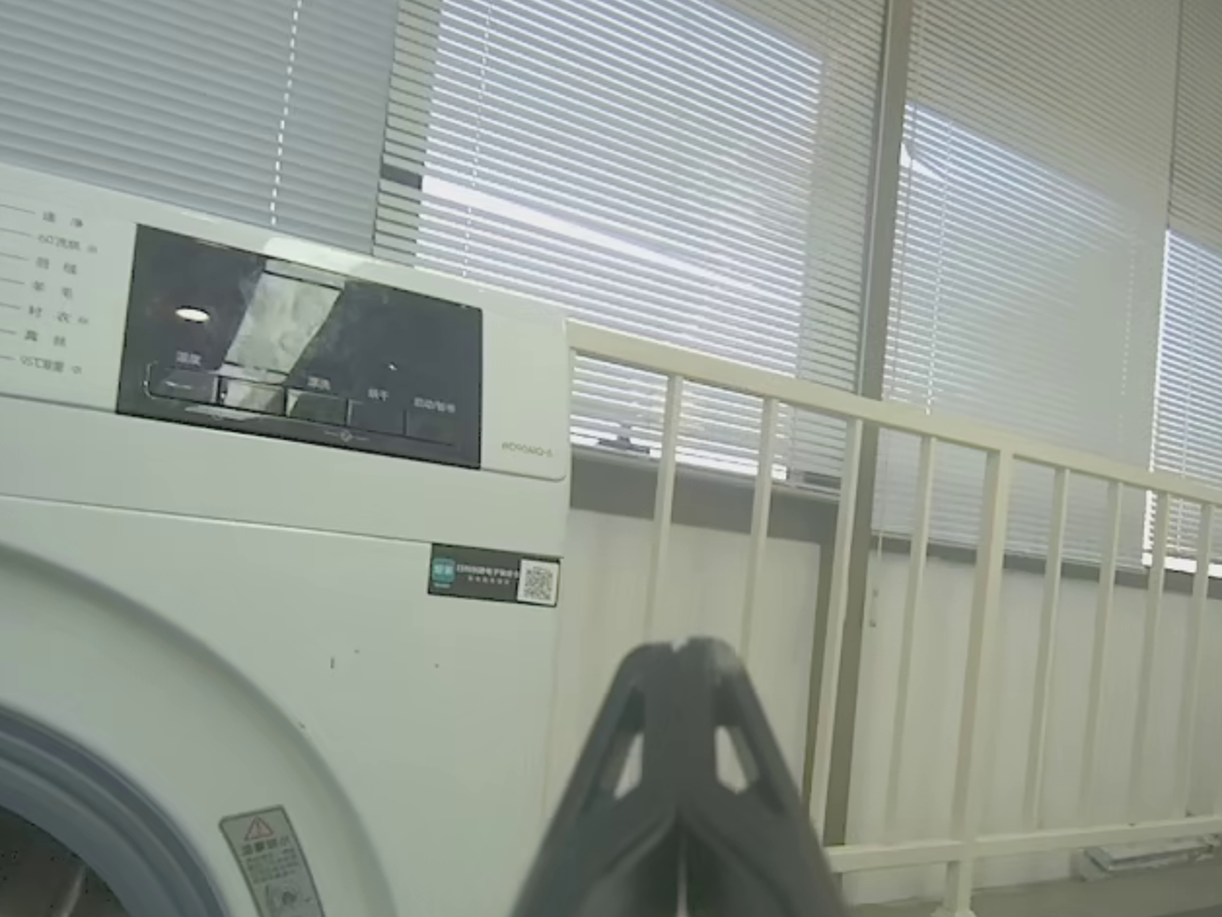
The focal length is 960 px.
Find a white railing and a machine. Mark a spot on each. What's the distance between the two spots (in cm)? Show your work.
White railing: pixel (1201, 791), depth ~ 204.1 cm
Machine: pixel (16, 485), depth ~ 35.3 cm
Offset across the image ~ 145.7 cm
Depth offset = 204.1 - 35.3 = 168.8 cm
Total distance = sqrt(offset across the image**2 + depth offset**2) = sqrt(145.7**2 + 168.8**2) = 223.0 cm
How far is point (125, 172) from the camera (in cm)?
105.6
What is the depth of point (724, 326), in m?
1.491
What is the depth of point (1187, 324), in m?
2.139
